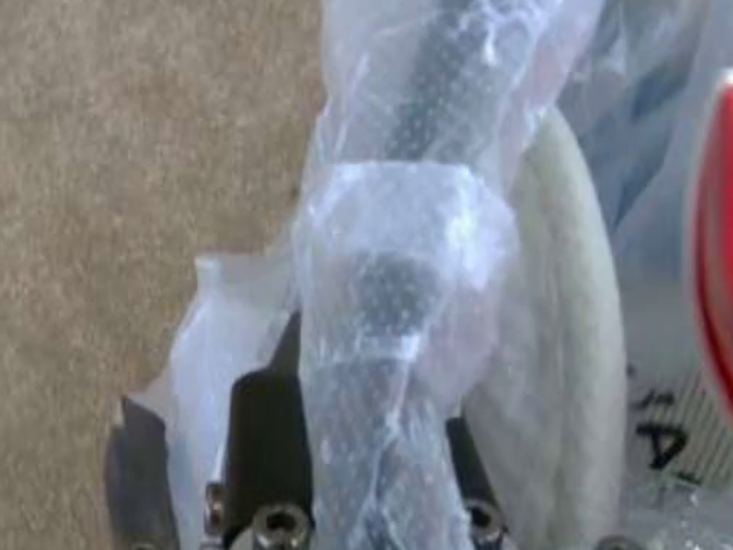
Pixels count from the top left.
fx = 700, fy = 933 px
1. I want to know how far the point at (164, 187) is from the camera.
roughly 0.446 metres
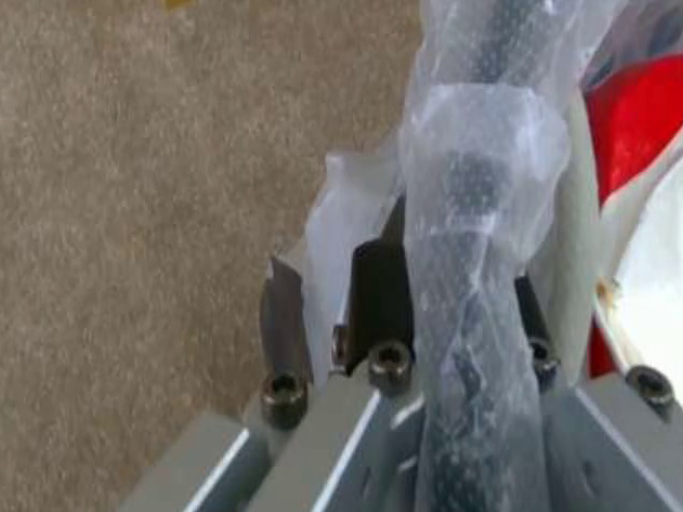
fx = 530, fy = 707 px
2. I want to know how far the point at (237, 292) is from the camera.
roughly 0.379 metres
